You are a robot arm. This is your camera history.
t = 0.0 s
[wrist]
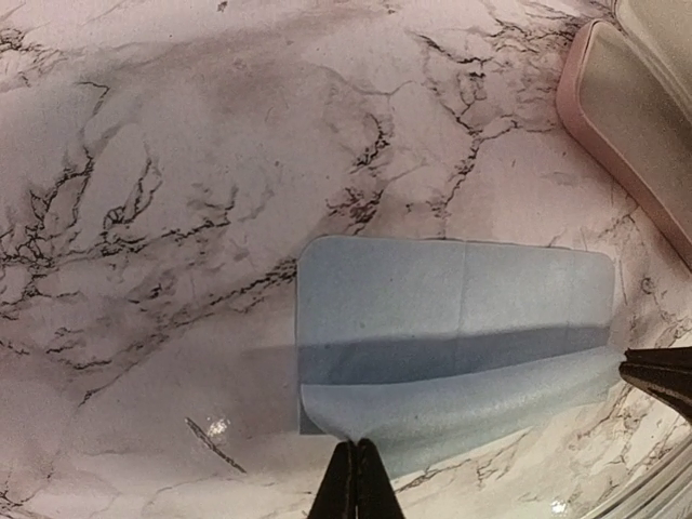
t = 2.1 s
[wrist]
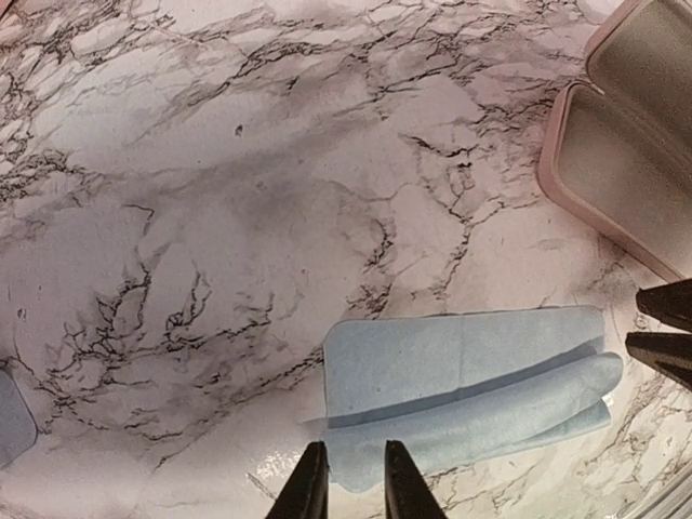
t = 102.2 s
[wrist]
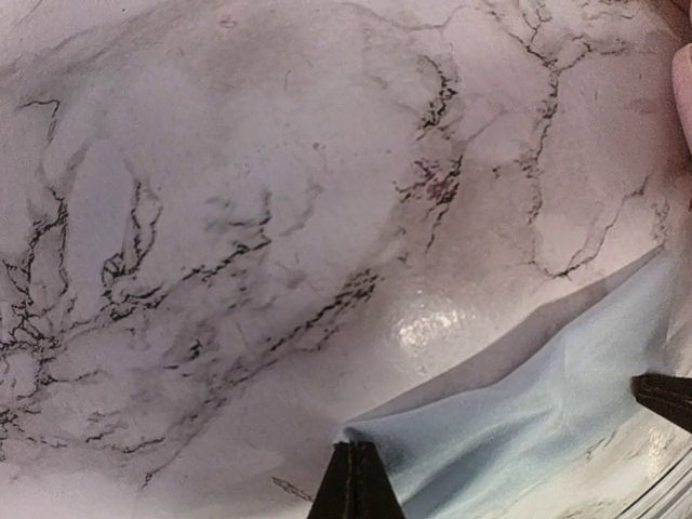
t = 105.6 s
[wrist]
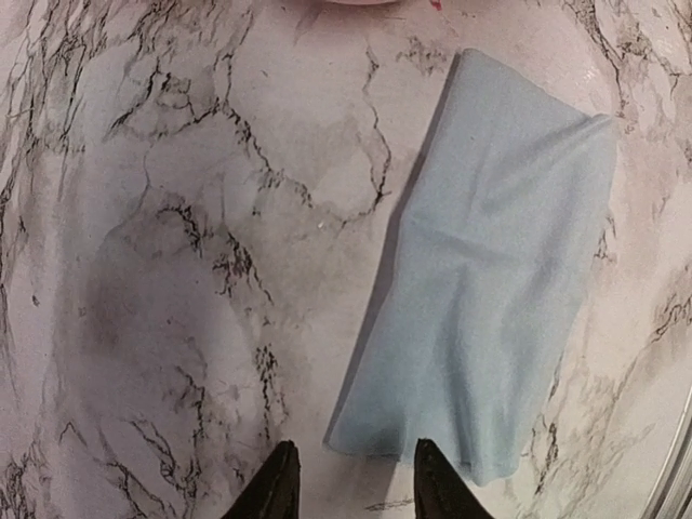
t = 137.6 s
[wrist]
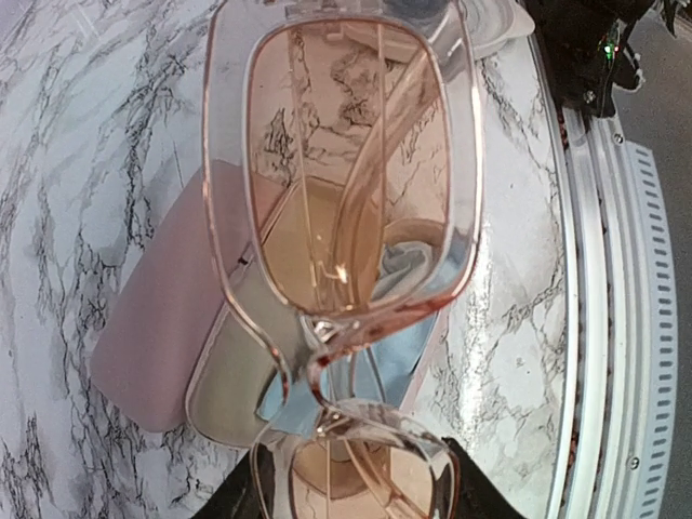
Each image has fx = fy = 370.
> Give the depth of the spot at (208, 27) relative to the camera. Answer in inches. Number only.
10.9
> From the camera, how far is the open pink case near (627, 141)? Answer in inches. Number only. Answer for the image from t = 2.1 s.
6.1
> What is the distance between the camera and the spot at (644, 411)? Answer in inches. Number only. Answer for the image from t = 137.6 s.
8.0
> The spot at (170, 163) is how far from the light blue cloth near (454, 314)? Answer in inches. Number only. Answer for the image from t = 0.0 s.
4.3
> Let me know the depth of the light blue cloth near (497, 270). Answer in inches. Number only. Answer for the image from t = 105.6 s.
4.2
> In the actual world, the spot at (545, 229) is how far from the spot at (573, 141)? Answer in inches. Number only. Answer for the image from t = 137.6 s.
3.8
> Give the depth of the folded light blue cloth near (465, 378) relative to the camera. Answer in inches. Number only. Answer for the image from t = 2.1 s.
5.8
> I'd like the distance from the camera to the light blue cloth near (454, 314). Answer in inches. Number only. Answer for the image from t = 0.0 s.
4.9
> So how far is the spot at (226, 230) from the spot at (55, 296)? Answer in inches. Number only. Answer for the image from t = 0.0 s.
2.8
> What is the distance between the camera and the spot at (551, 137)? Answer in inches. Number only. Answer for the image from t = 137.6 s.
10.0
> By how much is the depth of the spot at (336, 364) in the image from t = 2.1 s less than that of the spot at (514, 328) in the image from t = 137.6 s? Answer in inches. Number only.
3.0
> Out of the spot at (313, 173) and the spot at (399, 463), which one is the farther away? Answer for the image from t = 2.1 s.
spot at (313, 173)
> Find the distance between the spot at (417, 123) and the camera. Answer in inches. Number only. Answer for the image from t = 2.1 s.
6.0
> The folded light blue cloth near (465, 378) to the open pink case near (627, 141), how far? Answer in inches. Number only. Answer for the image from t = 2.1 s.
6.2
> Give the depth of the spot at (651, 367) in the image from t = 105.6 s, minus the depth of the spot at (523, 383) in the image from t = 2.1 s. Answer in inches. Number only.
-1.5
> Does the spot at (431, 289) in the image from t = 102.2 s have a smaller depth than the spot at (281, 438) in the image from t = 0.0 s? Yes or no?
Yes.
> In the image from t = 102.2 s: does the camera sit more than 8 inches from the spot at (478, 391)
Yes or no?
No.
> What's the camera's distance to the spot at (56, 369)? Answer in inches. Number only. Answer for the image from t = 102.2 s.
3.1
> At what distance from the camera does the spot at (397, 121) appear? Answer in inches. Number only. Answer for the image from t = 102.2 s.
3.2
